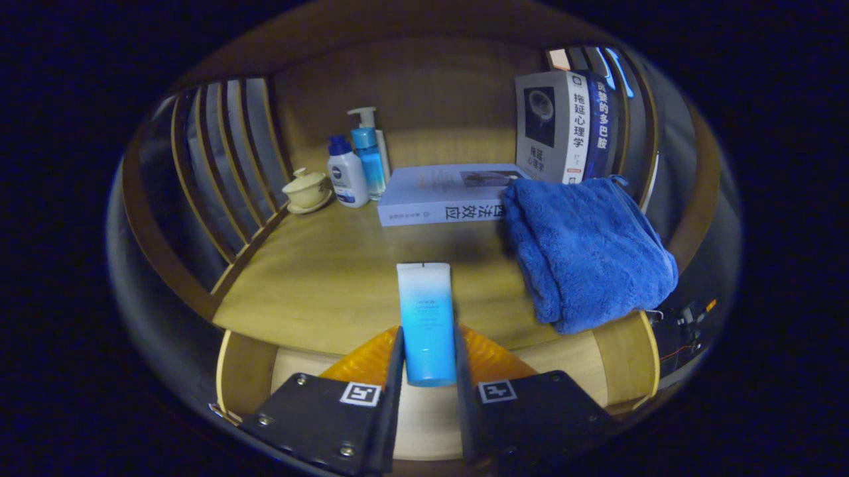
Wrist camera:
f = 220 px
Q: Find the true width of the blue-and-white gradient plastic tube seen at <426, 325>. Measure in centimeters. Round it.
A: 3 cm
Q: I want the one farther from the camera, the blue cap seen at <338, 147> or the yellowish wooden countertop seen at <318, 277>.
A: the blue cap
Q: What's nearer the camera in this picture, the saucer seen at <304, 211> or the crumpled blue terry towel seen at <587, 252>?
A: the crumpled blue terry towel
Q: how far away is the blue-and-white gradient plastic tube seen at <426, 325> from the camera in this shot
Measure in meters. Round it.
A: 0.13 m
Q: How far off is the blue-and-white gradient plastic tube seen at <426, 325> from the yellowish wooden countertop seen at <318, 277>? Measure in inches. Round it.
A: 6 in
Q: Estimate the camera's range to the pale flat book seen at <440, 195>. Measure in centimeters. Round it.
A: 28 cm
